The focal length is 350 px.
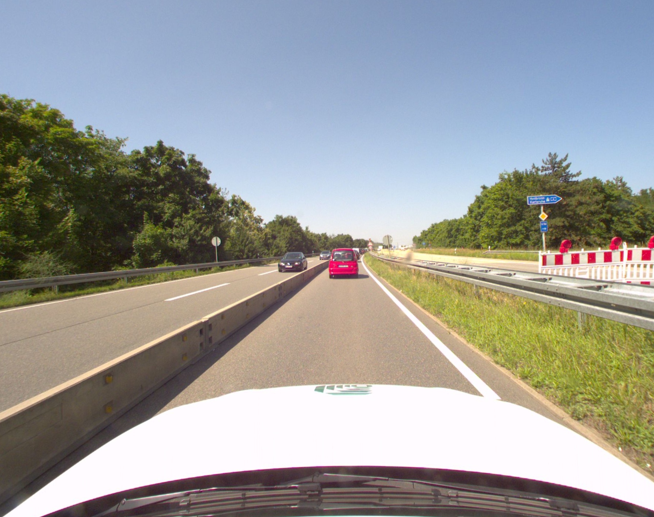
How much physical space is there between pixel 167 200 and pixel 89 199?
248 inches

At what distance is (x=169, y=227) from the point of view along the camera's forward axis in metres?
33.6

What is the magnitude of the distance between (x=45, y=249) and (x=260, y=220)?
150 ft

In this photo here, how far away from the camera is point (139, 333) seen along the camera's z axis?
710cm

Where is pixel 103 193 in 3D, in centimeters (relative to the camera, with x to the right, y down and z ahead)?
(-2181, -627, 3538)

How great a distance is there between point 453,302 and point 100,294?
42.3 ft

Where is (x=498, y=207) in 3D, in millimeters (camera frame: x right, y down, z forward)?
(23504, -6829, 47532)

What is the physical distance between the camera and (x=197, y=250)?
32716 mm

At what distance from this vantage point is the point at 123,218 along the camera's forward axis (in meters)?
31.8

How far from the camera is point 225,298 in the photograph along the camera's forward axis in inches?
469

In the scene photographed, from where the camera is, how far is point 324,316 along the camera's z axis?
27.4 feet

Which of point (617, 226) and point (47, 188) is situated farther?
point (617, 226)

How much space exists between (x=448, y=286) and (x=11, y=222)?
60.6 feet

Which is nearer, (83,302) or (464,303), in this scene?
(464,303)

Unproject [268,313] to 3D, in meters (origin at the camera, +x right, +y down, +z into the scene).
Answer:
(-1.43, 1.33, 8.80)

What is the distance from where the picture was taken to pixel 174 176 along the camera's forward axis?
33760 mm

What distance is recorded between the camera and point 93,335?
6952mm

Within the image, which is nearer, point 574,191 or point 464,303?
point 464,303

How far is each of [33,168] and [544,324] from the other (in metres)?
24.0

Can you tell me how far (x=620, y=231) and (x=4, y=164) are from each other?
61.8 metres

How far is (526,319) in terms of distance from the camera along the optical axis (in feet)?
16.9

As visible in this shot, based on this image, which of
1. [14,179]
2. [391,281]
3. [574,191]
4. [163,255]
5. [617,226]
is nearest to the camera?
[391,281]

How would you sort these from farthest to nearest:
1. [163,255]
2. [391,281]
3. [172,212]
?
[172,212]
[163,255]
[391,281]
